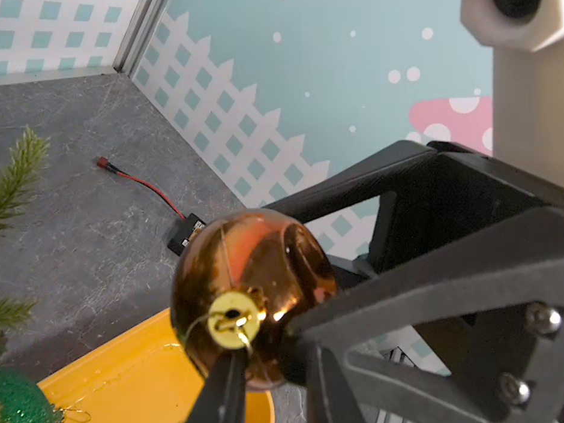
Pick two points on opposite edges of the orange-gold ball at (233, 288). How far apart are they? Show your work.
True span: about 3.4 cm
Opposite edges: (181, 257), (289, 321)
Span in the image = sqrt((289 - 181)^2 + (321 - 257)^2) = 126 px
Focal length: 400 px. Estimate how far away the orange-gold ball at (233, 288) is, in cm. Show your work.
Distance from the camera = focal length * true span / span in the image = 400 * 3.4 / 126 = 10.8 cm
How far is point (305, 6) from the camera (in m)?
0.641
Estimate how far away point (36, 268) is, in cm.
44.4
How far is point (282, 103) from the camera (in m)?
0.703
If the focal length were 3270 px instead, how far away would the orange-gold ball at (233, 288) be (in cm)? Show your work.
Distance from the camera = focal length * true span / span in the image = 3270 * 3.4 / 126 = 88.2 cm
